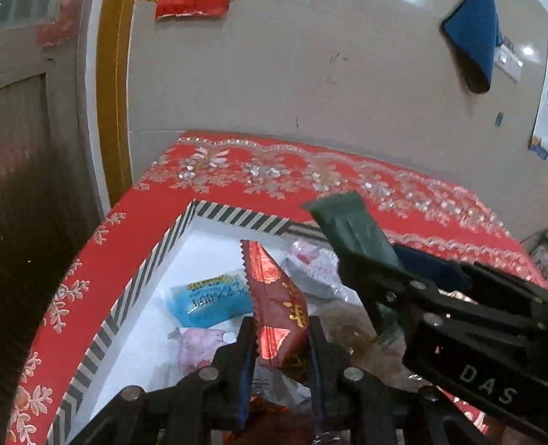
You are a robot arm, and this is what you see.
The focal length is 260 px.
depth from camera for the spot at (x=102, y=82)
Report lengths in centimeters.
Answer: 40.3 centimeters
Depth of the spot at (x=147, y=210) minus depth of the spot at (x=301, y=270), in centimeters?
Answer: 8.0 centimeters
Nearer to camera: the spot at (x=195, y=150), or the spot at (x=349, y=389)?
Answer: the spot at (x=349, y=389)
